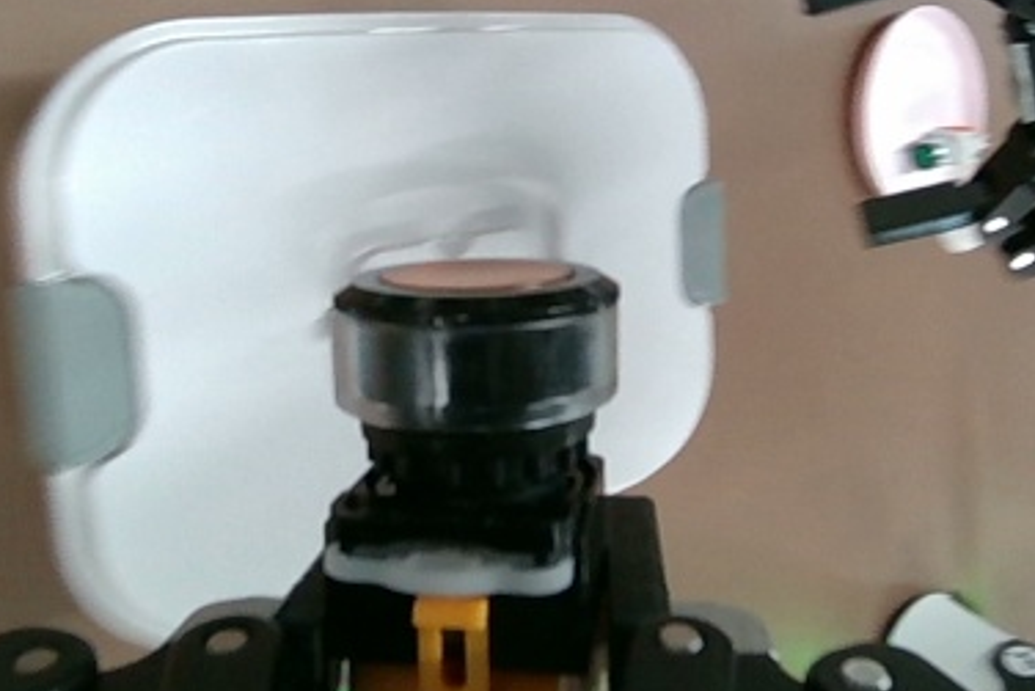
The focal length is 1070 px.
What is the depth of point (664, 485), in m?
0.774
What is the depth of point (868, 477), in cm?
93.8
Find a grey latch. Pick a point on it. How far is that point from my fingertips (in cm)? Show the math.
Where the fingertips would meet: pixel (497, 591), depth ≈ 16.4 cm
Grey latch: pixel (70, 320), depth ≈ 35.7 cm
Ahead = object depth − fingertip depth = 35.7 − 16.4 = 19.3 cm
Right of the fingertips ≈ -15.6 cm
Down from the fingertips ≈ -1.8 cm
Straight-line distance = √(ahead² + right² + down²) = √(19.3² + (-15.6)² + (-1.8)²) = 24.9 cm
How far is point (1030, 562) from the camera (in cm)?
114.1
